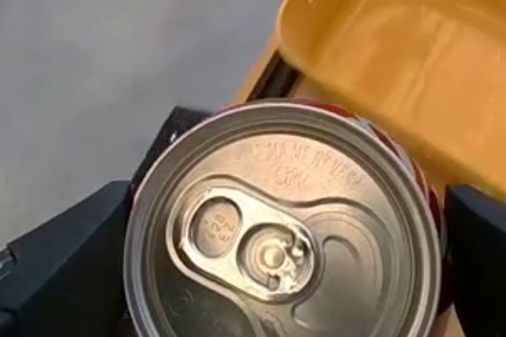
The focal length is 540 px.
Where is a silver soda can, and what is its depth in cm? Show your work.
Position in the image: (285, 250)
Edges: (126, 256), (443, 256)
Span in pixels = 443 - 126 = 317 px
True span ~ 5.1 cm
Depth = focal length * true span / span in pixels = 540 * 5.1 / 317 = 8.7 cm
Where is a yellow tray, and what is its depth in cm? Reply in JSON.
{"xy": [505, 71], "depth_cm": 37.9}
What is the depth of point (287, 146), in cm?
9.4
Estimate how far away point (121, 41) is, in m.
1.495
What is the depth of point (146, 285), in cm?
9.0
